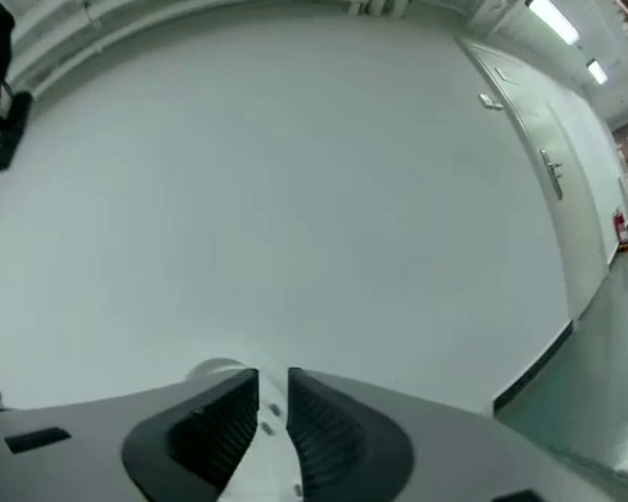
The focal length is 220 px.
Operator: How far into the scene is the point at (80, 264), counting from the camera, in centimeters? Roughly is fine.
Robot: About 53 cm.
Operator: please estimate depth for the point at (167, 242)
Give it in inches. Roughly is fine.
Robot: About 24 in.
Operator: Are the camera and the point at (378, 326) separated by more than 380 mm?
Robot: Yes.
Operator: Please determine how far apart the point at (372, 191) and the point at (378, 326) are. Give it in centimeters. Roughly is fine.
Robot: About 47 cm.
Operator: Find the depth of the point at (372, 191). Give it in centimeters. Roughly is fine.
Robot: About 79 cm.
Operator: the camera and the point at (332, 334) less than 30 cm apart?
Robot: No.
